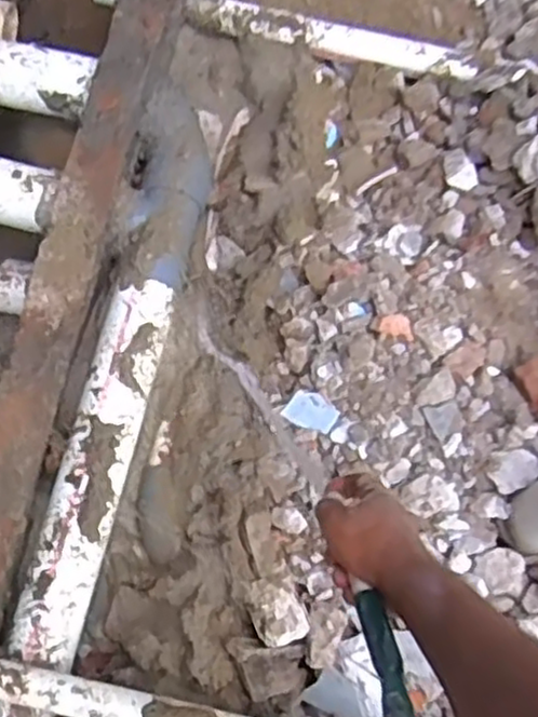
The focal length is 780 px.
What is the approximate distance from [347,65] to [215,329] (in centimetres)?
62.4

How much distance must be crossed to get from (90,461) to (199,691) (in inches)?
16.18

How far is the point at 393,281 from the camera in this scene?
1366 millimetres

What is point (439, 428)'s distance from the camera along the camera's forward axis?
1.245 metres

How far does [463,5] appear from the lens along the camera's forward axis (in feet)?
5.758

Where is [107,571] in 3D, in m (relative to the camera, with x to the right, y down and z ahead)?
(-0.288, 0.380, 1.321)

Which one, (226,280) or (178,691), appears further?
(226,280)

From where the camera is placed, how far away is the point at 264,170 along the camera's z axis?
1481 millimetres

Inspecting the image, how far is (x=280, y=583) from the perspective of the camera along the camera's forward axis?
123.8 centimetres

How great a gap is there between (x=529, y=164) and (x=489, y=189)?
7.3cm

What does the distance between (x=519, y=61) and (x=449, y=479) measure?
82.0 cm

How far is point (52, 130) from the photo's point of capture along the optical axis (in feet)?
6.064

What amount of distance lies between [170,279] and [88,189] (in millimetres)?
207

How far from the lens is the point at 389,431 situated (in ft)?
4.111

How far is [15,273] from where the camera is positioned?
1.560 metres

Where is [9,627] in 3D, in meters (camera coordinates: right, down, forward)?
(-0.446, 0.463, 1.249)

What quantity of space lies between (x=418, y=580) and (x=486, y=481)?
78.8cm

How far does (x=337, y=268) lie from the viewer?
4.537 ft

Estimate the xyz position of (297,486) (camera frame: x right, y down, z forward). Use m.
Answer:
(0.042, 0.215, 1.277)
